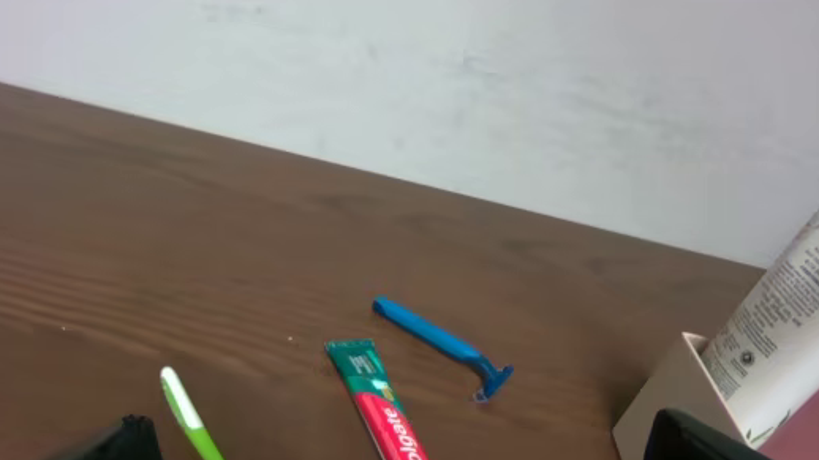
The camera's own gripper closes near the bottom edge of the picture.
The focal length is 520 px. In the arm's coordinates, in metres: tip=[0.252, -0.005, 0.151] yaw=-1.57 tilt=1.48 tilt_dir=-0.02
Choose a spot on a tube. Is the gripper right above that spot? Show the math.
Tube: pixel (353, 353)
Going straight down, the gripper lands: below the picture
Gap right in the picture: about 0.015 m
Gap up in the picture: about 0.189 m
Picture right, in the arm's axes = (cos(yaw), sin(yaw)) = (cos(-1.57), sin(-1.57)) = (0.001, -1.000)
Picture up, in the arm's axes = (-sin(yaw), cos(yaw)) = (1.000, 0.001)
Move = gap right * picture right + gap up * picture up = 0.015 * (0.001, -1.000) + 0.189 * (1.000, 0.001) = (0.189, -0.015) m
Target = tip + move = (0.252, -0.005) + (0.189, -0.015) = (0.441, -0.020) m
Distance to move = sqrt(0.189^2 + (-0.015)^2) = 0.190 m
Lined up (within 0.02 m)? 0.190 >= 0.02, so no
